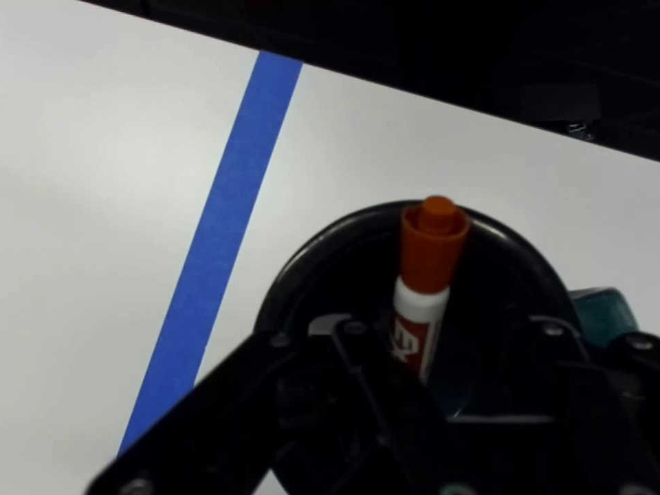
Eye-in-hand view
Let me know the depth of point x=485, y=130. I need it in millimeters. 254 mm
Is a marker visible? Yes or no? yes
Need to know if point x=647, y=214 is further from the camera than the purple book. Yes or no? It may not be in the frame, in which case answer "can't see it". can't see it
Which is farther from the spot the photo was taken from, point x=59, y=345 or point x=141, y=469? point x=59, y=345
